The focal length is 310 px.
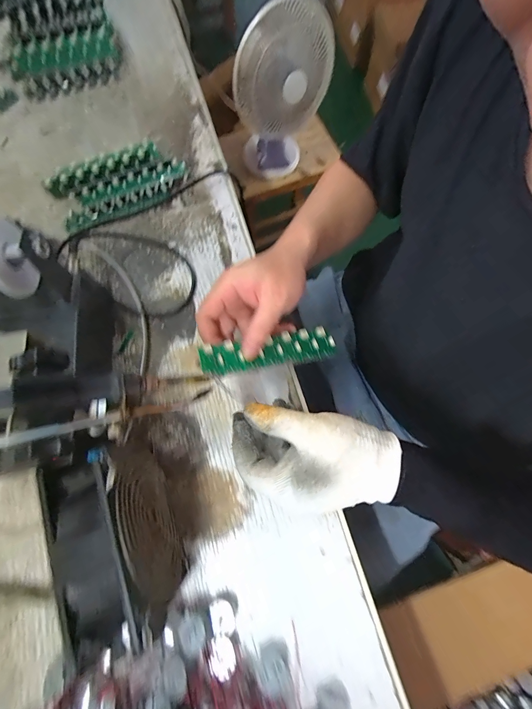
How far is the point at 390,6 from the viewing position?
3.643 ft

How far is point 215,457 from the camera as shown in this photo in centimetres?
31.5

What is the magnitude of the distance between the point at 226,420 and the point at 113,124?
1.461 ft

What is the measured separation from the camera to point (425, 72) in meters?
0.255

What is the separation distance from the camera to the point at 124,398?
21.0 centimetres

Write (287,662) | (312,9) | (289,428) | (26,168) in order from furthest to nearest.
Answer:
(312,9), (26,168), (287,662), (289,428)

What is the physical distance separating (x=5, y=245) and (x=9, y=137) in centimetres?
32.2

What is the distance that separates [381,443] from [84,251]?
39.5 centimetres

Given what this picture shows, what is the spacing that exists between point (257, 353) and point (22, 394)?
6.83 inches

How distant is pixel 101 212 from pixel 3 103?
0.815 feet

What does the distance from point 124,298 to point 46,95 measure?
0.359 metres

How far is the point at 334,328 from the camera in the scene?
450 millimetres

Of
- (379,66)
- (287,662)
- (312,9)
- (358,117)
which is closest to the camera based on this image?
(287,662)

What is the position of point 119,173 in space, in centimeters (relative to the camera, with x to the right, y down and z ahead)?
(-18.3, -22.5, 38.0)

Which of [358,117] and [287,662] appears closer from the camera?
[287,662]

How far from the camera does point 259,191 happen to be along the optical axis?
30.81 inches

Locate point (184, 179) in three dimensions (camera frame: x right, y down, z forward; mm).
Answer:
(-106, -228, 397)

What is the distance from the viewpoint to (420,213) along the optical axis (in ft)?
0.949

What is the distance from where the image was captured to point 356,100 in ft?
4.305

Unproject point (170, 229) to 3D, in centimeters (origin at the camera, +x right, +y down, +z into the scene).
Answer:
(-12.1, -15.8, 38.7)

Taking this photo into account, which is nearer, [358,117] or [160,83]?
[160,83]

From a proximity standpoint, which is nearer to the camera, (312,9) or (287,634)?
(287,634)

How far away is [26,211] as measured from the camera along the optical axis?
395 mm
